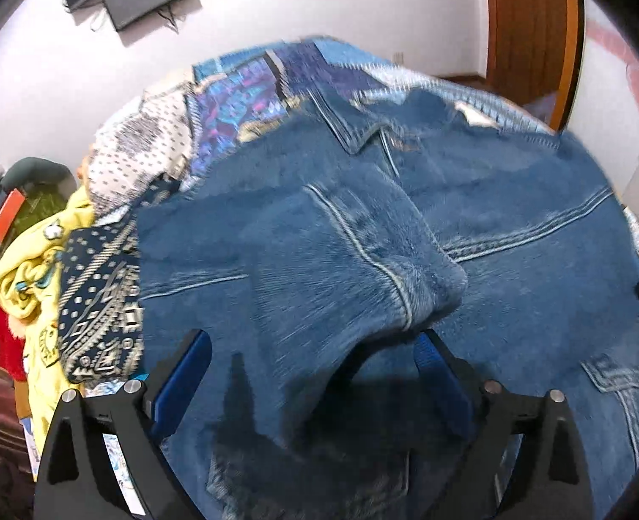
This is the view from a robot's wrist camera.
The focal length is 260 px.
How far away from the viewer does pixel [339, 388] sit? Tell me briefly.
It's roughly 0.121 m from the lens.

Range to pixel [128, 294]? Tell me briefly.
0.214 m.

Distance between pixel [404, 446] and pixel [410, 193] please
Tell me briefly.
It comes to 0.164 m.

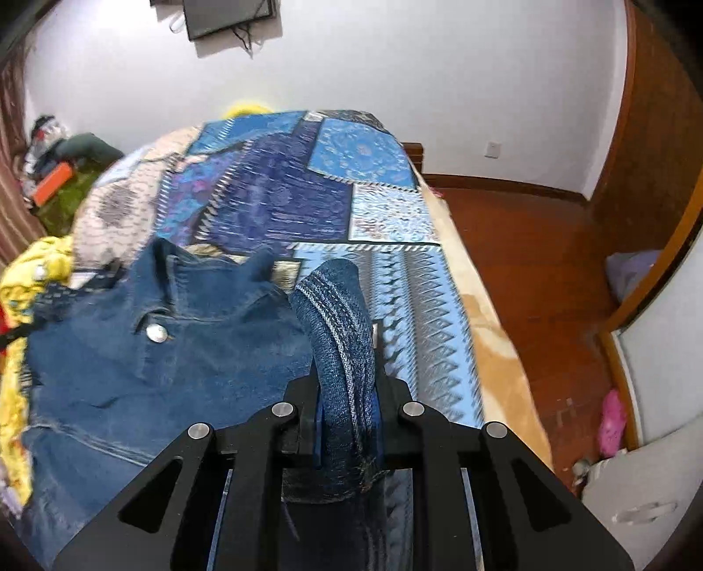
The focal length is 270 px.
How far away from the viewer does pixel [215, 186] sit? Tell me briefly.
It's roughly 0.368 m from the lens.

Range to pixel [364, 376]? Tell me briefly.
0.091 m.

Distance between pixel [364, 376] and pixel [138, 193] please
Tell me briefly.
It comes to 0.580 m.

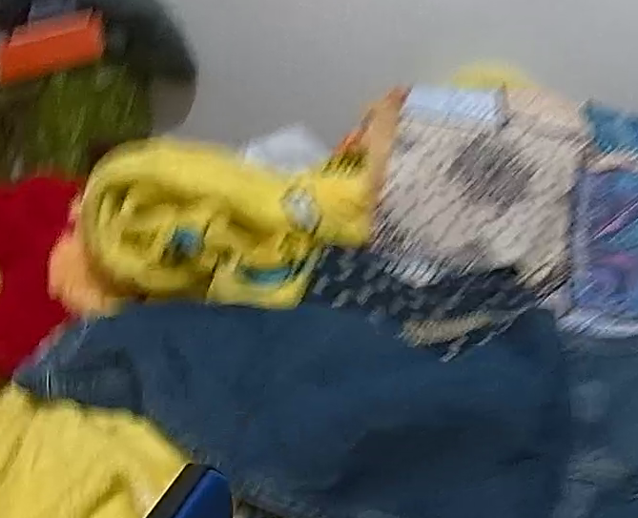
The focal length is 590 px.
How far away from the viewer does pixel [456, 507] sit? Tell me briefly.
It's roughly 0.292 m from the lens.

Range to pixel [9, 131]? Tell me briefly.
1.359 m.

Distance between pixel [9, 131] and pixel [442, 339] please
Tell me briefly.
It comes to 1.367 m.

